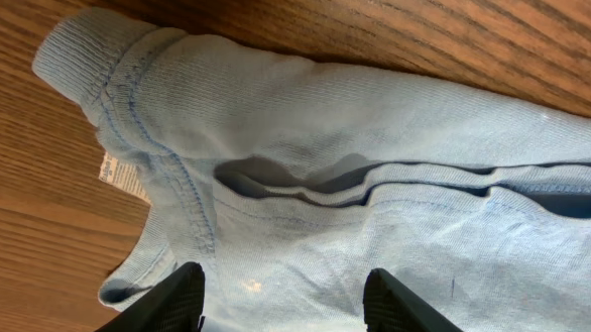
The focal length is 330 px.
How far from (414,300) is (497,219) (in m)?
0.086

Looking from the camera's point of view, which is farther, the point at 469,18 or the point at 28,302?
the point at 28,302

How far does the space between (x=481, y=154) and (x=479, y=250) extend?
0.051m

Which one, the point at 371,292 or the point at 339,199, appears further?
the point at 339,199

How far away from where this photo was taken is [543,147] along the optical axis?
0.395ft

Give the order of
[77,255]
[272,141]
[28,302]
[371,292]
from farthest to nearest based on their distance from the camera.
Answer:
[28,302]
[77,255]
[272,141]
[371,292]

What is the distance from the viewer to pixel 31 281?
0.193m

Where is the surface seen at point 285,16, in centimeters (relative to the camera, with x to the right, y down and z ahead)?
(-0.3, -4.6, 10.1)

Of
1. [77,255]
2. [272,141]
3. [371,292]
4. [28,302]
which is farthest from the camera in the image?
[28,302]

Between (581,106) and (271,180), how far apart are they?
0.114 meters

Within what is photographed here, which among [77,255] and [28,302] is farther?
[28,302]

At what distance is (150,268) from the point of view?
179mm

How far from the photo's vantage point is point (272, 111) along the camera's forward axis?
0.106 m

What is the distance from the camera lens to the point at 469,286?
6.26 inches

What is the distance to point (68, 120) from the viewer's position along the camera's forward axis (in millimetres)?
125

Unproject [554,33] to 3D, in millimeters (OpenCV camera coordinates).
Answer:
(80, -41, 102)

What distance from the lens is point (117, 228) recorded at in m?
0.162

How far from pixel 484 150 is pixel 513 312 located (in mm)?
95

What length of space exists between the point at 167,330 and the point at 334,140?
0.076 metres

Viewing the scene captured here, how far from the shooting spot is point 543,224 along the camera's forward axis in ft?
0.450

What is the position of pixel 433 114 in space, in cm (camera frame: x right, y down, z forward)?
(4.7, -1.7, 11.2)

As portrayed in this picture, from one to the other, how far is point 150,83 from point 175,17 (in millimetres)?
22

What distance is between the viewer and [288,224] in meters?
0.137
